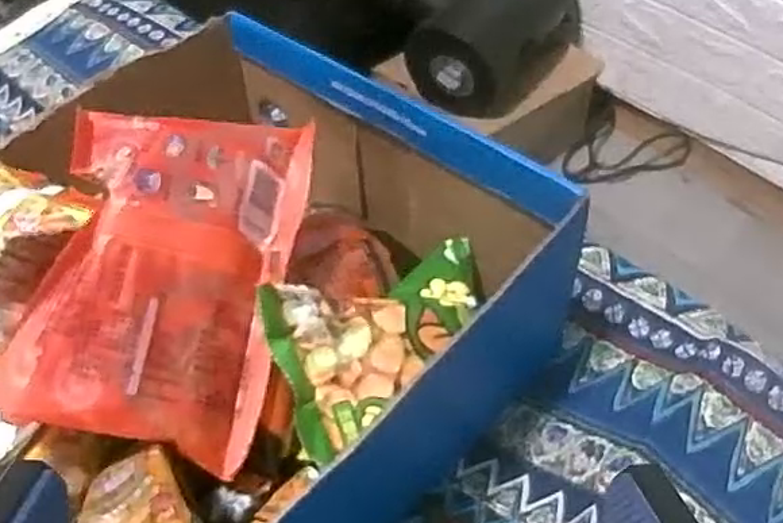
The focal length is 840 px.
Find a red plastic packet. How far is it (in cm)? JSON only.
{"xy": [137, 342], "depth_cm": 30.5}
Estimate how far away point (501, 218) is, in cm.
36.2
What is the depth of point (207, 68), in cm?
44.0
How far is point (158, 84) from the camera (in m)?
0.422
